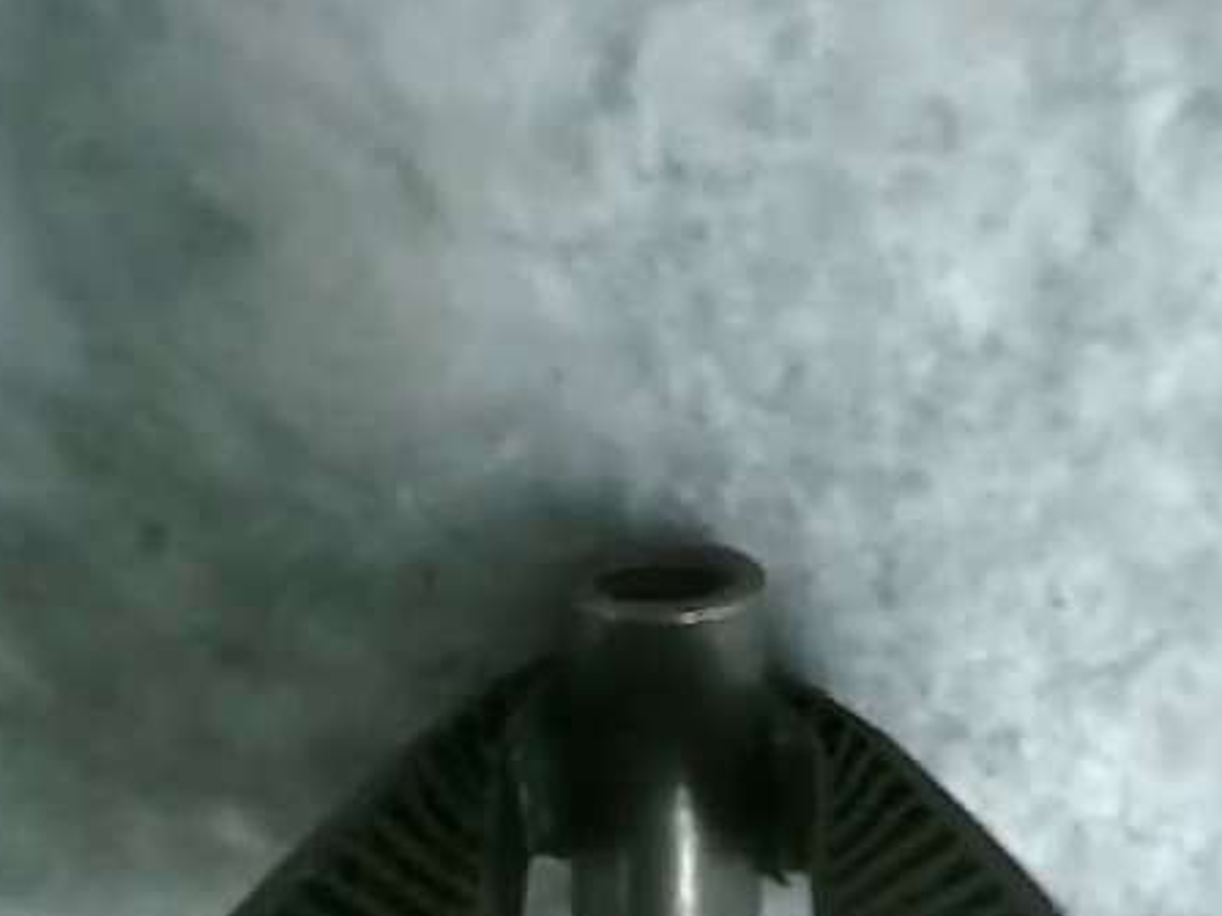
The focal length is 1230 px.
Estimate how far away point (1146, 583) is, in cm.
10.8
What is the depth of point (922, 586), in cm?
10.9
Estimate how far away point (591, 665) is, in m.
0.100
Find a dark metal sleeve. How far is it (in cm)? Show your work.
Location: (662, 638)
Edge pixels: (564, 765), (763, 750)
Span in pixels = sqrt((763 - 564)^2 + (765 - 750)^2) = 200 px
Actual span: about 1.7 cm
Depth = focal length * actual span / span in pixels = 1230 * 1.7 / 200 = 10.5 cm
